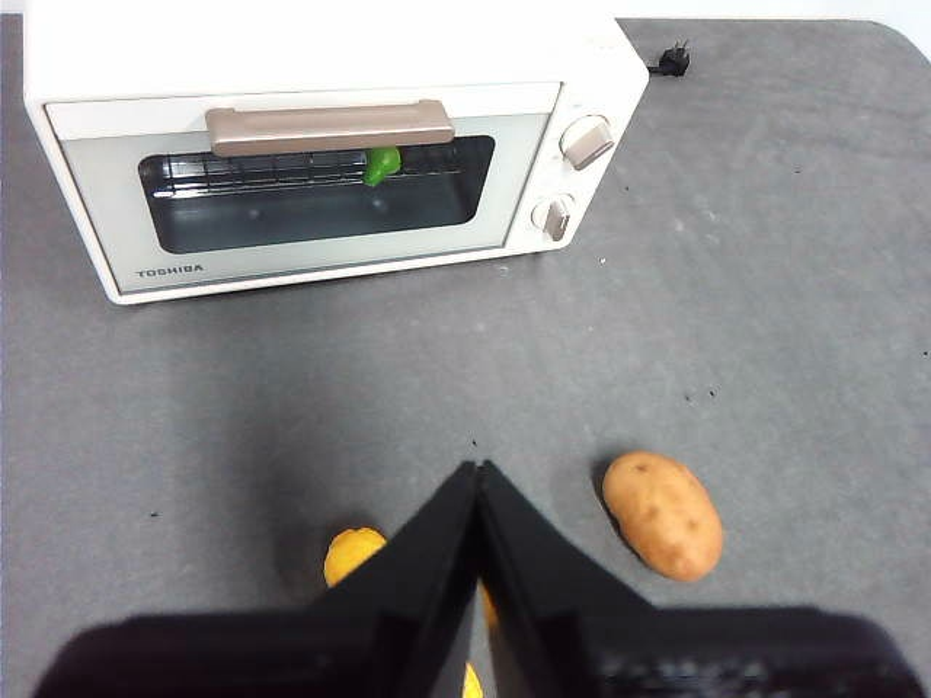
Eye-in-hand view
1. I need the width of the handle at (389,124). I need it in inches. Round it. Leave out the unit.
1
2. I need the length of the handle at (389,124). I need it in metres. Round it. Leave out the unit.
0.13
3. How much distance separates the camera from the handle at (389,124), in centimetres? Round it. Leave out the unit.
38
